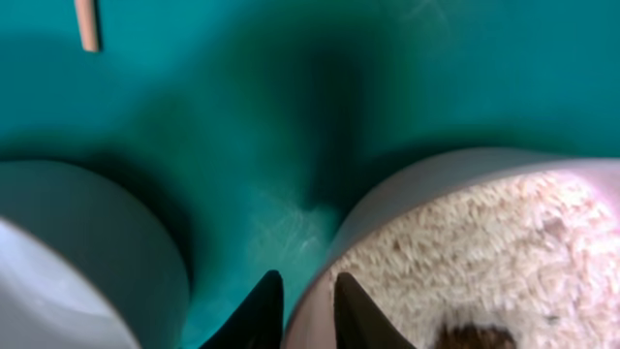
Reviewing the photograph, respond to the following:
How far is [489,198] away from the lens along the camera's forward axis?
100 millimetres

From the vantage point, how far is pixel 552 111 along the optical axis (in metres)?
0.095

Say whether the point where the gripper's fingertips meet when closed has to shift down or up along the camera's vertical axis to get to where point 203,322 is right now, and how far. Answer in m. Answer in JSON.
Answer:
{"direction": "down", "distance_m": 0.035}

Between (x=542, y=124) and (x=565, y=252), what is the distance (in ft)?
0.139

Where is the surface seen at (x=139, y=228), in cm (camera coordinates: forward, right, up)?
(11.0, -5.9, -1.9)

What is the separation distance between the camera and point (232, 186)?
0.388 ft

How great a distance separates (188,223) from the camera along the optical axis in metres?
0.127

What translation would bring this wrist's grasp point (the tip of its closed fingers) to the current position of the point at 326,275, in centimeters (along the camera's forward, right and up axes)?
(1.4, 0.7, -0.1)

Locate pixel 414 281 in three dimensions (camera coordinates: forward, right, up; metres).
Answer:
(0.109, 0.037, -0.038)

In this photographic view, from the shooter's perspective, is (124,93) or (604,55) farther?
(124,93)

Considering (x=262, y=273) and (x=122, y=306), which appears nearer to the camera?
(x=122, y=306)

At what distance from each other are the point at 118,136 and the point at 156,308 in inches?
2.51

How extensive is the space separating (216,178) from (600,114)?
126mm

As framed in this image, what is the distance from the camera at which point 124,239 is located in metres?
0.100

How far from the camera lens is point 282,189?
116mm

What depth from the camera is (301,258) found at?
4.95 inches

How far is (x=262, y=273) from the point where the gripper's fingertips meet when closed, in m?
0.042

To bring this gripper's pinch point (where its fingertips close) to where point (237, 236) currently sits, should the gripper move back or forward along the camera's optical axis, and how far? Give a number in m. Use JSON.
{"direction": "forward", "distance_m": 0.031}

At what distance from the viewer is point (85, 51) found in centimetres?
10.7

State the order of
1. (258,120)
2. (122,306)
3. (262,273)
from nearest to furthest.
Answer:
(122,306) → (258,120) → (262,273)

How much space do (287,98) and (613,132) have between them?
3.97 inches

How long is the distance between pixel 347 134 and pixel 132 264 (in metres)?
0.079

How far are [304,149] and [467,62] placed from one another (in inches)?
2.25

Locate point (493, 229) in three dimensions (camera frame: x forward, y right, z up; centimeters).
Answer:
(10.2, 6.1, -1.8)

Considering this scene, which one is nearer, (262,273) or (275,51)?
(275,51)

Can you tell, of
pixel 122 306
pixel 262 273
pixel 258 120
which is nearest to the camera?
pixel 122 306

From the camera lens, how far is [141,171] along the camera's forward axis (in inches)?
4.76
